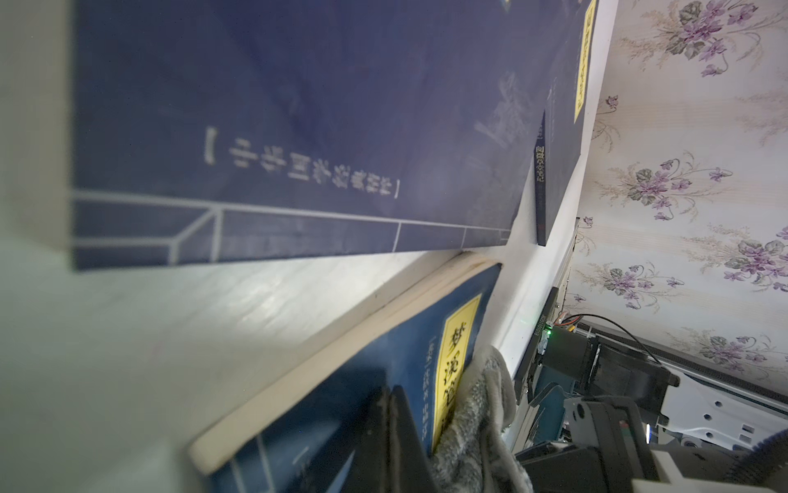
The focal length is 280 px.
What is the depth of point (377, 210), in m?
0.068
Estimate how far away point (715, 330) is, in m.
0.582
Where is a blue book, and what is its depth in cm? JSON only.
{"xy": [280, 129], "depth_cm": 4.5}
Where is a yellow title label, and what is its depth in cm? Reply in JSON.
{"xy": [458, 324], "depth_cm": 12.7}
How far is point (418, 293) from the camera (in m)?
0.100
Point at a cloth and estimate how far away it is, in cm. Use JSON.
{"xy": [485, 404], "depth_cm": 16.8}
